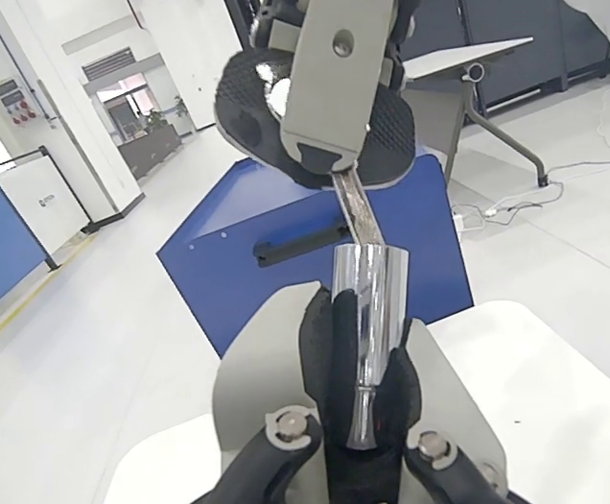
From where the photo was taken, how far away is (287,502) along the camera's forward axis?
0.247 ft

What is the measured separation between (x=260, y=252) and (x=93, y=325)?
2.891 meters

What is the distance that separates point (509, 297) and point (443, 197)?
1.246 m

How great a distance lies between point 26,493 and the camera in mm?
1715

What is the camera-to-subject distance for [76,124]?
5.801 metres

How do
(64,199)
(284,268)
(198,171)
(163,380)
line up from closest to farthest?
(284,268), (163,380), (64,199), (198,171)

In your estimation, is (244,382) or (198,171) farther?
(198,171)

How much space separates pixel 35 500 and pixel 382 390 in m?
2.054

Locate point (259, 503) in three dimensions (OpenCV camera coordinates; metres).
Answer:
(-0.008, 0.041, 0.070)

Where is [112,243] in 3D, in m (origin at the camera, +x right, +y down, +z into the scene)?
(-2.091, -0.078, 5.355)

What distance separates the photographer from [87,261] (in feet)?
16.250

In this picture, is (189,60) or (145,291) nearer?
(145,291)

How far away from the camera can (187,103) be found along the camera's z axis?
737.6cm

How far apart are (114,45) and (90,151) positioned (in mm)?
1769

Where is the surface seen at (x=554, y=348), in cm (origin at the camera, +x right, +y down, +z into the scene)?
(28.5, 10.7, 48.6)

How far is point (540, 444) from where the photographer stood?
37.9 centimetres

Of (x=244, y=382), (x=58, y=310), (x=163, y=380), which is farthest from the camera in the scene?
(x=58, y=310)

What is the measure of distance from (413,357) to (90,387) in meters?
2.564

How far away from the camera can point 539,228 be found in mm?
2067

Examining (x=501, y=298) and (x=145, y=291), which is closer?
(x=501, y=298)

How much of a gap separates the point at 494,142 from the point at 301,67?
375.7cm

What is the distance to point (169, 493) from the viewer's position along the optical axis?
1.726 feet

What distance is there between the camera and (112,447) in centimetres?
178.2
